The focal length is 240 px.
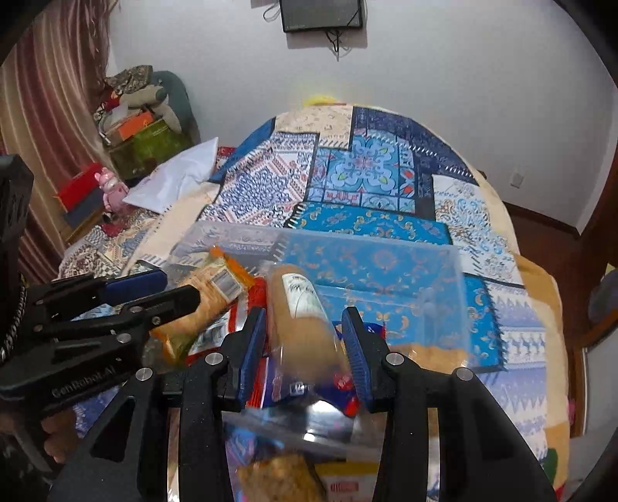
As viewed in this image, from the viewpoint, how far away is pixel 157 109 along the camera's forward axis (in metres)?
1.109

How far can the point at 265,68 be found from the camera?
1012 millimetres

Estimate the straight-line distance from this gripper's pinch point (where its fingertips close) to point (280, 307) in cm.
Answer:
2.8

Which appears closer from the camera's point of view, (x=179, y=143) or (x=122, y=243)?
(x=122, y=243)

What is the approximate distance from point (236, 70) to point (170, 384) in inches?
60.24

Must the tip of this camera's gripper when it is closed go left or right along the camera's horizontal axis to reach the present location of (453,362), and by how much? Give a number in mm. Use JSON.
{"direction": "right", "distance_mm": 82}

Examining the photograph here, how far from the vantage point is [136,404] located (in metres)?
0.048

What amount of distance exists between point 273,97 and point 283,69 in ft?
0.622

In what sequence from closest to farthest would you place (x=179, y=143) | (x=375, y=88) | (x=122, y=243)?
(x=122, y=243)
(x=375, y=88)
(x=179, y=143)

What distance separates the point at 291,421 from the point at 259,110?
1.490 metres

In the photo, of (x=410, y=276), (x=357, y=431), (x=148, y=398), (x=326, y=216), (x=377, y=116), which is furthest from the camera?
(x=377, y=116)

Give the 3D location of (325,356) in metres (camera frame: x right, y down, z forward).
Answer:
(0.013, 0.056, 0.126)

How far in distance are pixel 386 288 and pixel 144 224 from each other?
0.749 m

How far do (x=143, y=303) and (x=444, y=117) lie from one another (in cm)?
141.1

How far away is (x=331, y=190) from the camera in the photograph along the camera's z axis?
412 millimetres

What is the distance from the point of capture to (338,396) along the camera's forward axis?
13.9 cm

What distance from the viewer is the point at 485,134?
0.900m

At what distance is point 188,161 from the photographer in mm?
795

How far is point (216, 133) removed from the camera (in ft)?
4.605

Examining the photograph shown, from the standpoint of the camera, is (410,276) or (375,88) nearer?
(410,276)

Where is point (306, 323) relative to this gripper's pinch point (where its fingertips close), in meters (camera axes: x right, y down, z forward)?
(0.001, 0.002, 0.006)

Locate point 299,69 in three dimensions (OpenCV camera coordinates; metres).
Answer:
(-0.009, -0.994, 0.984)

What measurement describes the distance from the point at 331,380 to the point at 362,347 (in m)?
0.074

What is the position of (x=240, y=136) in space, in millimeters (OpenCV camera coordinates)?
(-401, -788, 1395)

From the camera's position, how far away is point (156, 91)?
102.2 cm

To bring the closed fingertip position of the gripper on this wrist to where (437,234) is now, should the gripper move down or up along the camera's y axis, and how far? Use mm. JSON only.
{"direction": "up", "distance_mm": 65}

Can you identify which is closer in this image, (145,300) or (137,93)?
(145,300)
